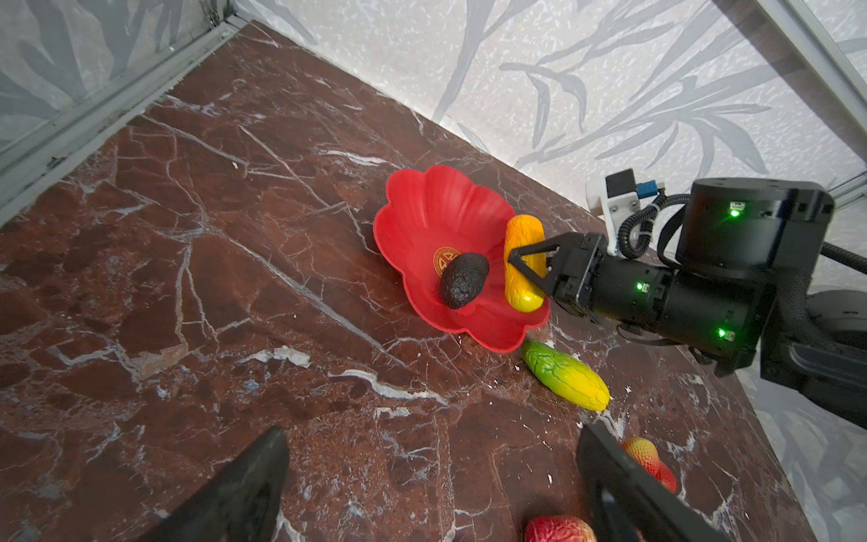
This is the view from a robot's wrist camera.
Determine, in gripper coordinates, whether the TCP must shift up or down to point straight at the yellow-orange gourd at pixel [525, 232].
To aim directly at the yellow-orange gourd at pixel [525, 232], the end effector must shift, in its own frame, down.
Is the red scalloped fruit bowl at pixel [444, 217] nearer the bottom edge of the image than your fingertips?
No.
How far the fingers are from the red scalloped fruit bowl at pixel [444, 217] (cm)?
Something like 37.8 cm.
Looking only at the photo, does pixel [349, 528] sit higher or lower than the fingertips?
In the photo, pixel [349, 528] appears lower than the fingertips.
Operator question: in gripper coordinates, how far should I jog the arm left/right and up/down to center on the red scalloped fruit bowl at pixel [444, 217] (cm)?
Shift 2.3 cm to the right and 5.0 cm down.
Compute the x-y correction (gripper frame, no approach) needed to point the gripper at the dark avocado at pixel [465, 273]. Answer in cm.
Aligning the claw with the dark avocado at pixel [465, 273] in the gripper's frame takes 4.3 cm to the right and 7.6 cm down.
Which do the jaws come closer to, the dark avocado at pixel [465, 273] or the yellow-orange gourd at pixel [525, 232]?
The closer one is the dark avocado.
